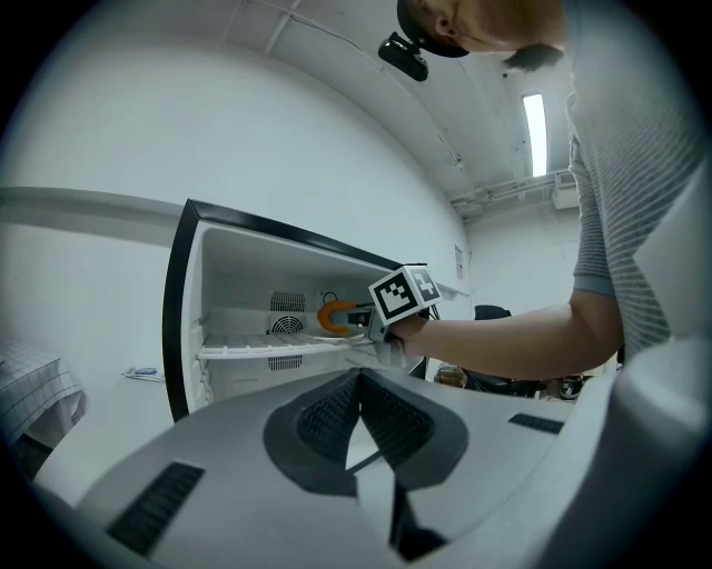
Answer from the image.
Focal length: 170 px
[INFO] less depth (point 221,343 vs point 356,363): Point 221,343.
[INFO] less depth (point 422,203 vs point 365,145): Point 365,145.
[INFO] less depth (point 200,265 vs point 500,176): Point 200,265.
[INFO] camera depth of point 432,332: 220 millimeters.
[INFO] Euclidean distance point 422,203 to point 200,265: 1916 millimeters.
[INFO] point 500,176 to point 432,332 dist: 2842 millimeters.
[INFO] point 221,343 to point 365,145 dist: 1580 millimeters.
